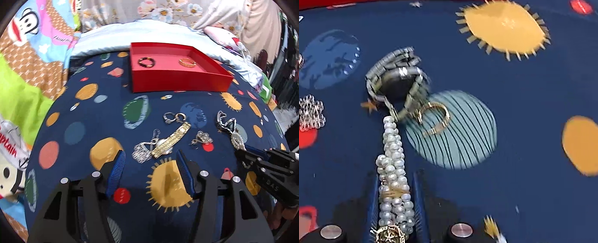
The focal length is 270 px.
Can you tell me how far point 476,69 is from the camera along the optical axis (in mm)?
166

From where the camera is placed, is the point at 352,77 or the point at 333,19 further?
the point at 333,19

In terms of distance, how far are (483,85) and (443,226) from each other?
96mm

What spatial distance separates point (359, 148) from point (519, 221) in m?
0.091

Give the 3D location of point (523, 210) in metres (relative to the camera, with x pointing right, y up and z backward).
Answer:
(0.038, -0.043, -0.122)

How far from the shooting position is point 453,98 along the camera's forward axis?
0.508ft

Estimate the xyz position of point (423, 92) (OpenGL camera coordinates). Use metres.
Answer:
(-0.013, 0.016, -0.144)

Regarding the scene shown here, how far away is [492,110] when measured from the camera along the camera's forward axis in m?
0.151

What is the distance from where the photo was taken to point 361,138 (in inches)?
5.53

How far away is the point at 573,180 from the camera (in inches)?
5.11

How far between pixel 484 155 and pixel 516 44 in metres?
0.087

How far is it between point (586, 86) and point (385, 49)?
0.140 meters

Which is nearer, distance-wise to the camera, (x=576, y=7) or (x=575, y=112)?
(x=575, y=112)

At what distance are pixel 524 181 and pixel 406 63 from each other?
9.7cm

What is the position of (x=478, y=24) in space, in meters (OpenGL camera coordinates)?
(0.024, 0.071, -0.187)

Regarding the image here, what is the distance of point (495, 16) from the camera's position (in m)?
0.193

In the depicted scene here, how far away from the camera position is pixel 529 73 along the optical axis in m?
0.166

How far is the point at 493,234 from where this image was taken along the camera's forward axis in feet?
0.378

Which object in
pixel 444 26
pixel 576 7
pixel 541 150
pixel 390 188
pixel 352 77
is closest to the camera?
pixel 390 188

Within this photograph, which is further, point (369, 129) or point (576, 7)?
point (576, 7)

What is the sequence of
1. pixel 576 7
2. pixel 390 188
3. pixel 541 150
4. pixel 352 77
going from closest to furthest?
pixel 390 188
pixel 541 150
pixel 352 77
pixel 576 7

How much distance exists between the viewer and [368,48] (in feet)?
0.579

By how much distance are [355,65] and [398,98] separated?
1.97 inches
